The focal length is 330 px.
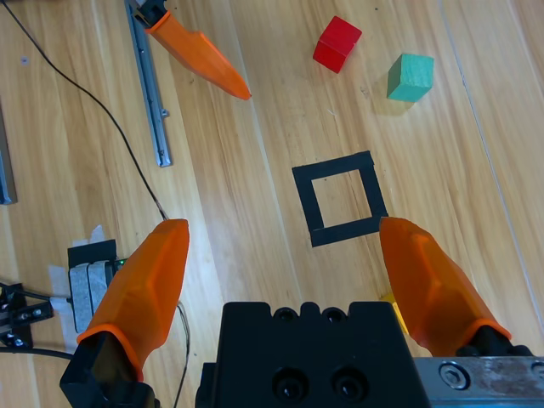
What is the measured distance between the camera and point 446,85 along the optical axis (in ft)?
1.450

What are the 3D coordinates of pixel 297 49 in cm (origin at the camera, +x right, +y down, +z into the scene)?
(3.4, -21.2, 43.6)

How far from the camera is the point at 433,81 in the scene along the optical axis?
44.2cm

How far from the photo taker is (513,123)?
0.441 meters

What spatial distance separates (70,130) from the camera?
0.406m

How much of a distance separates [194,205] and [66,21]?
289mm

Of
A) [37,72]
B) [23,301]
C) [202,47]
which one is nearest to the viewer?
[202,47]

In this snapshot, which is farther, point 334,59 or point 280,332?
point 334,59

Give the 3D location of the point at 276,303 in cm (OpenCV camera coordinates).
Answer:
(0.6, 11.0, 39.9)

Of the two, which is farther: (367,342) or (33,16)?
(33,16)

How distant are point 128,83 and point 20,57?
0.450ft

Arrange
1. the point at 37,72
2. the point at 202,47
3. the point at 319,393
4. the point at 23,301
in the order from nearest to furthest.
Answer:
the point at 319,393, the point at 202,47, the point at 23,301, the point at 37,72

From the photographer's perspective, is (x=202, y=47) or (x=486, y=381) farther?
(x=202, y=47)

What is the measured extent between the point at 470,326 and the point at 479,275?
0.387 m

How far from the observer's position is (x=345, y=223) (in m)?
0.414

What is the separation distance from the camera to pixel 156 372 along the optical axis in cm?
38.2

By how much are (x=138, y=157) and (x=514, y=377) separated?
41.2cm

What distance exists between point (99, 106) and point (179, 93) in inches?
3.98

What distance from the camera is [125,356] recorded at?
0.088m

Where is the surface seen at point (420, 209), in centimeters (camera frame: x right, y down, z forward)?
(18.8, -0.2, 42.1)

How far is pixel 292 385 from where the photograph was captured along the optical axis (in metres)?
0.068

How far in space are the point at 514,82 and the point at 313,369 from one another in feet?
1.769

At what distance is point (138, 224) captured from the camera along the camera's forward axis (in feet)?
1.310
